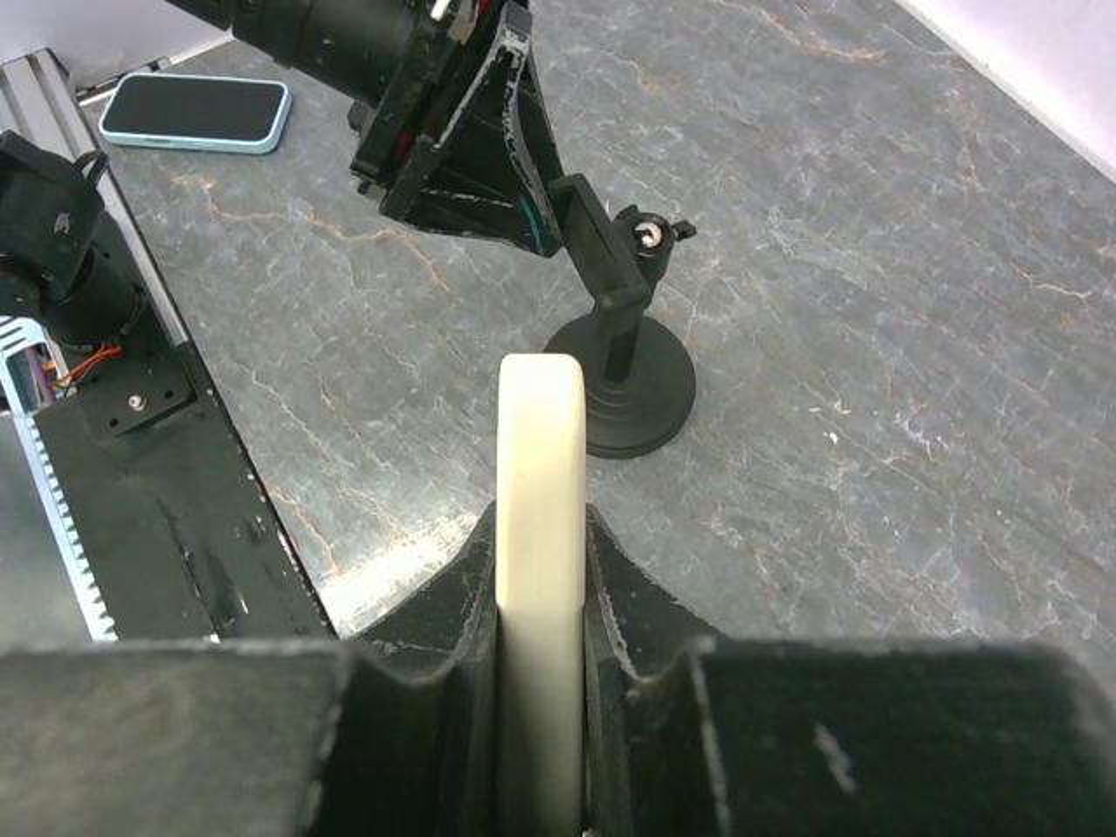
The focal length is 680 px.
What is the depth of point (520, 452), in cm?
9.5
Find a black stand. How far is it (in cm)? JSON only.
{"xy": [640, 382], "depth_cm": 47.2}
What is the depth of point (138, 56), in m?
0.653
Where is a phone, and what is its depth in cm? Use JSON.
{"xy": [157, 112], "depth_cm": 58.0}
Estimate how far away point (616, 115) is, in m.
0.590
